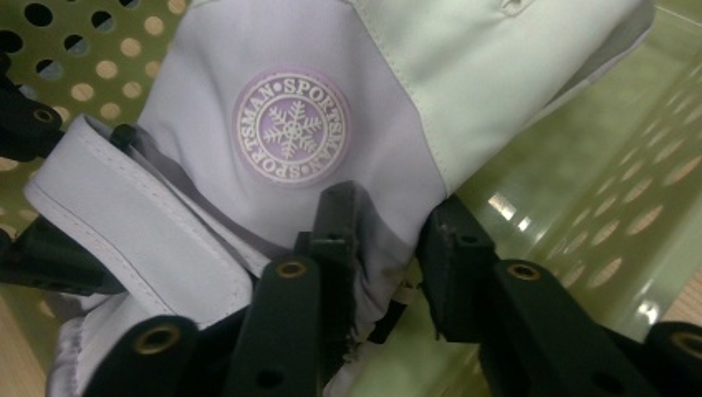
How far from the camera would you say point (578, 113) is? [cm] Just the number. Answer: 15.6
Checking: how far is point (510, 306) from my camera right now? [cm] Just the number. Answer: 6.1
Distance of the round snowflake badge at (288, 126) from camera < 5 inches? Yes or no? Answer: yes
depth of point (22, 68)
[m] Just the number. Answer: 0.145
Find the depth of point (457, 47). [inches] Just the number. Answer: 3.3
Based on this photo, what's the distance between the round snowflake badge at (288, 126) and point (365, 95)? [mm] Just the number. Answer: 20
